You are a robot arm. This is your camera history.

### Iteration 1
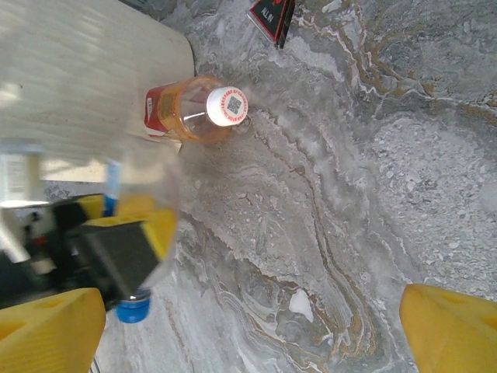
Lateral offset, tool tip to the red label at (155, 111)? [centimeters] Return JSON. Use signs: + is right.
{"right_cm": -9.2}


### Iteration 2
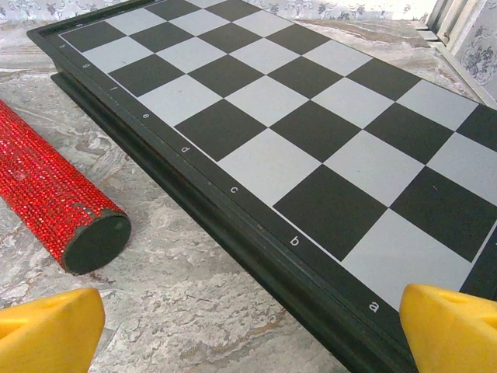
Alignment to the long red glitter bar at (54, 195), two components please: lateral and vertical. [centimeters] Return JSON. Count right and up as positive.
{"right_cm": -9.8, "up_cm": 0.4}

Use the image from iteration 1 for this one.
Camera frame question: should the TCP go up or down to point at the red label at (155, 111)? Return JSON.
{"result": "up"}

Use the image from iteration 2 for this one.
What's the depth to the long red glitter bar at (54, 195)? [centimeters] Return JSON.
{"result_cm": 15.0}

